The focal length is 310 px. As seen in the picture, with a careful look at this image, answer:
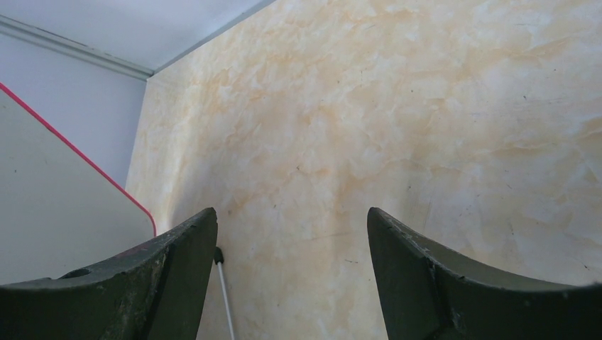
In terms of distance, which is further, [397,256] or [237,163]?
[237,163]

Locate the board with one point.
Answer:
(50, 197)

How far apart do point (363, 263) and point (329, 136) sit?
108 millimetres

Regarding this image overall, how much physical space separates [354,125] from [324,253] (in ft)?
0.35

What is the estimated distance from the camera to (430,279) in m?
0.08

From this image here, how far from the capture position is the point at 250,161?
351 mm

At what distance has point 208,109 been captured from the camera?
467 millimetres

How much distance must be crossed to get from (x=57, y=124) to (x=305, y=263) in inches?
30.54

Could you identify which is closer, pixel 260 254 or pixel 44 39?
pixel 260 254

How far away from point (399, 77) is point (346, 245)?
0.424ft

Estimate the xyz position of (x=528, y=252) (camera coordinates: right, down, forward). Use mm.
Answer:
(111, 39, 148)

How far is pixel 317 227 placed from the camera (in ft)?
0.84

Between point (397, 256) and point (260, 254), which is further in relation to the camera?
point (260, 254)

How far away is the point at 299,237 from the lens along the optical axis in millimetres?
269

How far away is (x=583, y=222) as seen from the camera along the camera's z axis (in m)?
0.14

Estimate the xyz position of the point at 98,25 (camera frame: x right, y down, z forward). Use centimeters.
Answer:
(-40.8, -29.5, 61.0)

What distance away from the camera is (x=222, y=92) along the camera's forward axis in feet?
1.44

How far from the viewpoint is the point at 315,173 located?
0.27m
